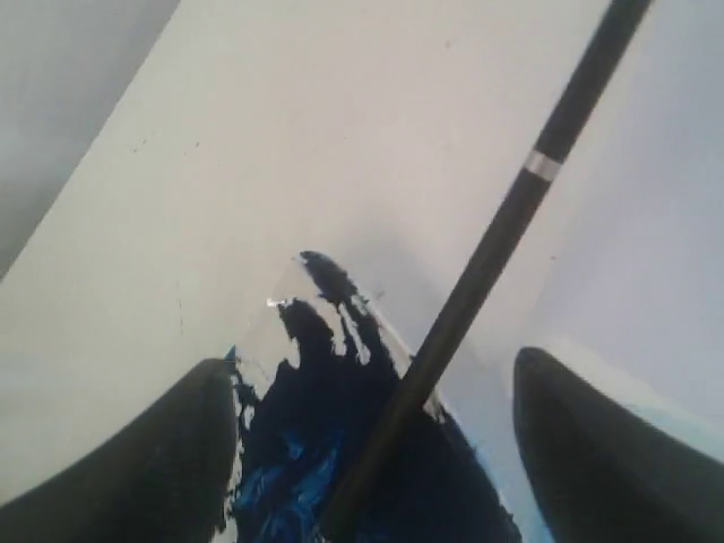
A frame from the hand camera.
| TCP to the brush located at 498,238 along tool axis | 10 centimeters |
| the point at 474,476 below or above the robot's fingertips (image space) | Below |
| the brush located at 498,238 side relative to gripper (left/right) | Right |
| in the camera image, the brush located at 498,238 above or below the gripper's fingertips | Above |
